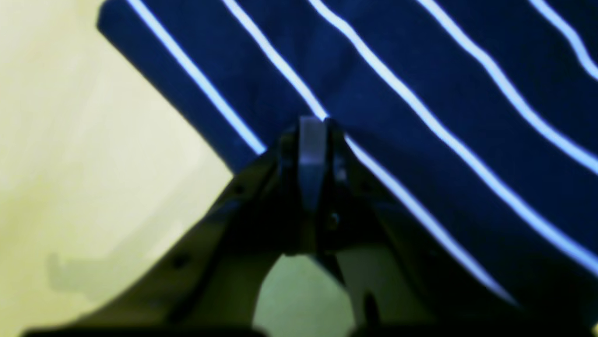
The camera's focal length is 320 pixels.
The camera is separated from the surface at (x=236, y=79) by 135 mm.
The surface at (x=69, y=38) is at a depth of 131 mm.
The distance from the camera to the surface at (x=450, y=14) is 135 mm.
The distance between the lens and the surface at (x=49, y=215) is 132 mm.
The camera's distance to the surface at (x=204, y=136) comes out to 136 mm.
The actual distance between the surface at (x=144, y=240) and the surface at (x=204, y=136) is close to 50 mm.
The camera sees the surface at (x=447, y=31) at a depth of 135 mm.
